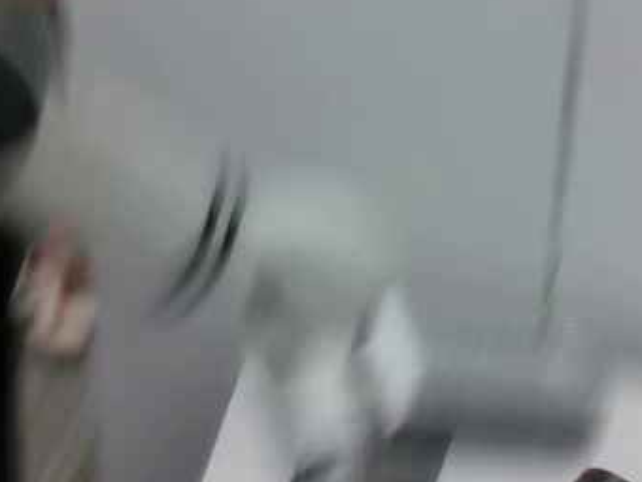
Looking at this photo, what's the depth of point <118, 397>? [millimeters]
From the lens, point <118, 397> is about 939 mm away.

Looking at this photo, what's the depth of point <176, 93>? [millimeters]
From the lens, point <176, 93> is about 803 mm away.

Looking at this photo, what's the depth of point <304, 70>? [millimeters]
From the lens, point <304, 70> is about 782 mm away.

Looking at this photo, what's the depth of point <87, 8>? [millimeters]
From the lens, point <87, 8> is about 781 mm away.

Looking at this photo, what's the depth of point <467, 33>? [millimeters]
From the lens, point <467, 33> is about 758 mm away.

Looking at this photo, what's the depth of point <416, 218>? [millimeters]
From the lens, point <416, 218> is about 832 mm away.

